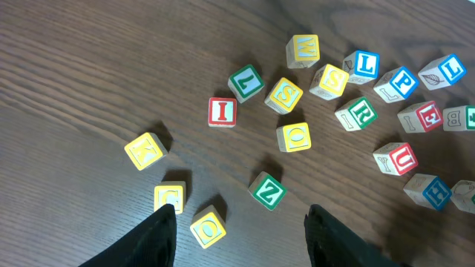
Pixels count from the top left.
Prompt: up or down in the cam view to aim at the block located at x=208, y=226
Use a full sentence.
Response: In the camera picture, the vertical way to aim at the block located at x=208, y=226 is down.

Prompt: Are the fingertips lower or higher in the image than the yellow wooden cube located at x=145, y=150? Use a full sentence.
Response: The fingertips are lower in the image.

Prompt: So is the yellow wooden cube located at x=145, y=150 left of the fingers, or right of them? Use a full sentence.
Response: Aligning the TCP with the yellow wooden cube located at x=145, y=150 requires a shift to the left.

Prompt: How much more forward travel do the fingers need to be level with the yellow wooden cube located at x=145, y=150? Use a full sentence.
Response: Moving straight along its axis, the tool tip reaches the level of the yellow wooden cube located at x=145, y=150 after 6 inches.

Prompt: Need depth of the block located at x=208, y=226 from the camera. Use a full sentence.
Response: Seen from the camera, the block located at x=208, y=226 lies at a depth of 10 inches.

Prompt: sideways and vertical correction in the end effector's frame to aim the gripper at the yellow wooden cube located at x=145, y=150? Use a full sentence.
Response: The in-plane displacement from the gripper axis to the yellow wooden cube located at x=145, y=150 amounts to 4 inches to the left and 2 inches down.

